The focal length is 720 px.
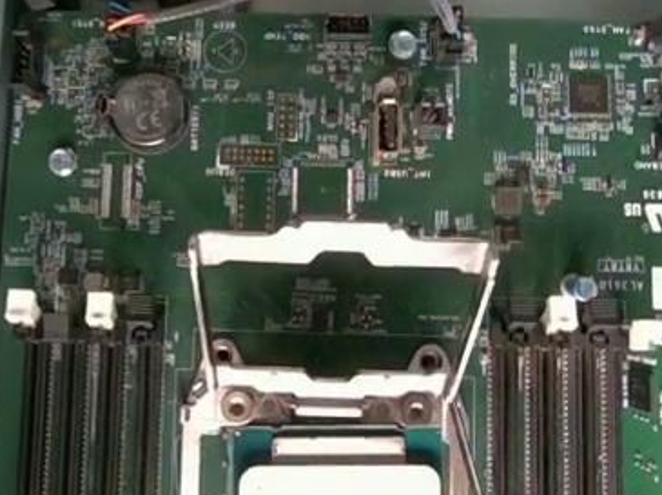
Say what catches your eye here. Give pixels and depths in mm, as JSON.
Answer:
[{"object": "cpu cover", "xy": [332, 240], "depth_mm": 140}]

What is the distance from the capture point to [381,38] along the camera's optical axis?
0.203m

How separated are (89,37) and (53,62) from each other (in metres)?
0.013

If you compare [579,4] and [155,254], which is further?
[579,4]

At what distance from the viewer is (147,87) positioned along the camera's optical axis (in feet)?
0.629

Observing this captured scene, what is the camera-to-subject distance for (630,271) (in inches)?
7.94

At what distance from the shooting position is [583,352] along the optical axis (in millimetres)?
194

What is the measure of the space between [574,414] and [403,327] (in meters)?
0.049

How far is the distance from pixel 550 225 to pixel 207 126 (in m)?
0.099

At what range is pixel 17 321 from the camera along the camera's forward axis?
0.578 ft

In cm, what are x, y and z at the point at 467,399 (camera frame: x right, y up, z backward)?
(3.6, -4.0, -19.6)

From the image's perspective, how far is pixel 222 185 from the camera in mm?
197

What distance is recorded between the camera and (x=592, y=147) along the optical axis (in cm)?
20.3

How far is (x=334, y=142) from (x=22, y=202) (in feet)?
0.292

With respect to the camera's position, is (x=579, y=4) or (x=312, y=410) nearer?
(x=312, y=410)

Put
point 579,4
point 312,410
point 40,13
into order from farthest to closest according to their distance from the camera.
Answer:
point 579,4, point 40,13, point 312,410

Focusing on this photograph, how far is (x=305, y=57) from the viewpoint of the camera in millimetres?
201

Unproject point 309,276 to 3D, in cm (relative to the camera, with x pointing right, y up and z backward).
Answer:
(-0.6, -0.8, -19.7)
